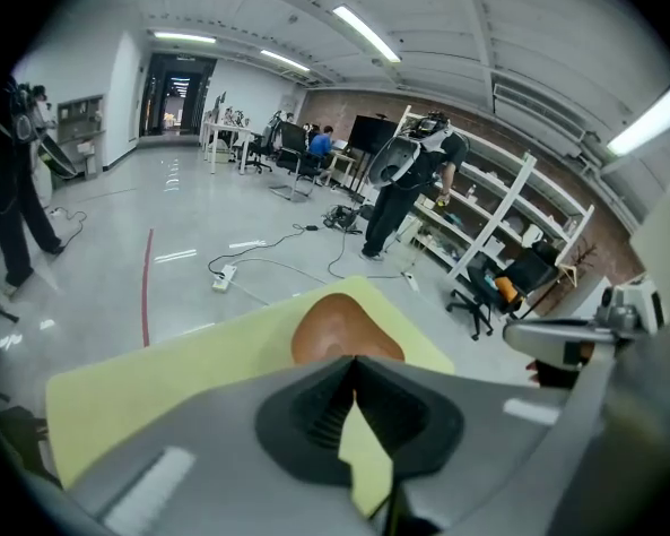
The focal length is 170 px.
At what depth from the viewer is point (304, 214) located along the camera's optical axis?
1987 millimetres

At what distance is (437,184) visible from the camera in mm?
2044

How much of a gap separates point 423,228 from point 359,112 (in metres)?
3.232

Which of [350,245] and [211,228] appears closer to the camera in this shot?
[211,228]

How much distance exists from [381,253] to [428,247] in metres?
1.000

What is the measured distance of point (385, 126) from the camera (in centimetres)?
255.5

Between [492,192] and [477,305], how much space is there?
1.892 meters

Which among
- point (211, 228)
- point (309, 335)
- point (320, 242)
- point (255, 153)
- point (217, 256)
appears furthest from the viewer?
point (255, 153)

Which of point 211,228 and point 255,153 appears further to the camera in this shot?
point 255,153

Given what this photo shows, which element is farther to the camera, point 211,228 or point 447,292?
point 447,292

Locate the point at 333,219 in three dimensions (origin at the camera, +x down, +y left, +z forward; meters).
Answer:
(-0.562, 0.017, 1.952)

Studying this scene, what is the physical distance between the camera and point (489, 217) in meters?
1.618

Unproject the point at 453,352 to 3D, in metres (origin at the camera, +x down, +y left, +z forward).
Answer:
(0.653, -0.900, 1.043)

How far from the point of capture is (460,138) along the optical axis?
0.942 metres

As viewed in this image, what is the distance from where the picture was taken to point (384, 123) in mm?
2557

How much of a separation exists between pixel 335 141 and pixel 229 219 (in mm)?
3486

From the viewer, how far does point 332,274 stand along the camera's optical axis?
1.306 m

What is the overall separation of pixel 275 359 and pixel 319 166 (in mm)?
2637

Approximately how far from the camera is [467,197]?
1.821 metres

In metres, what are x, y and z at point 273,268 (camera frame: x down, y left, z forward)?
(0.003, 0.417, 1.142)

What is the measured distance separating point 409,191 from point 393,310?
3.469 feet

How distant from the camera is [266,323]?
38.2 centimetres

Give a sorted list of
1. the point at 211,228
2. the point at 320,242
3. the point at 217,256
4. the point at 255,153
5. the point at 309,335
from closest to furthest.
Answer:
the point at 309,335, the point at 217,256, the point at 211,228, the point at 320,242, the point at 255,153
